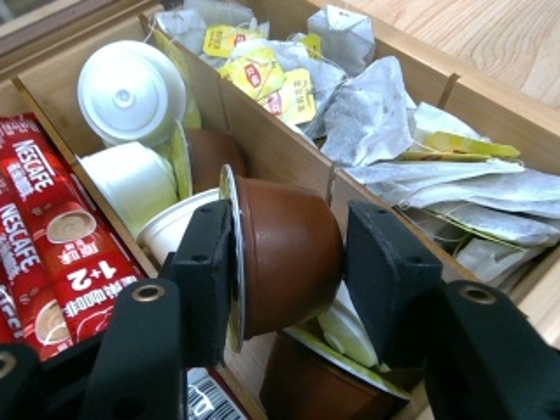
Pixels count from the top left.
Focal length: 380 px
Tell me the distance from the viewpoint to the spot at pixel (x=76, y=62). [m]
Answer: 0.182
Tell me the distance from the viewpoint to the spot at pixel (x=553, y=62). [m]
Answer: 0.273
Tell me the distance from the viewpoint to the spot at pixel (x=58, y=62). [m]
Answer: 0.178
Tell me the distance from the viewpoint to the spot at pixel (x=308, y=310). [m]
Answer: 0.091
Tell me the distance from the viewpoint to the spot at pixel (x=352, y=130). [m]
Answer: 0.158
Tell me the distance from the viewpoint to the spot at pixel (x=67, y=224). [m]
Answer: 0.121
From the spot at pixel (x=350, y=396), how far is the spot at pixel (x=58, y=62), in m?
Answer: 0.193
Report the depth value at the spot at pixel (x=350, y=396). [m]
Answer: 0.115
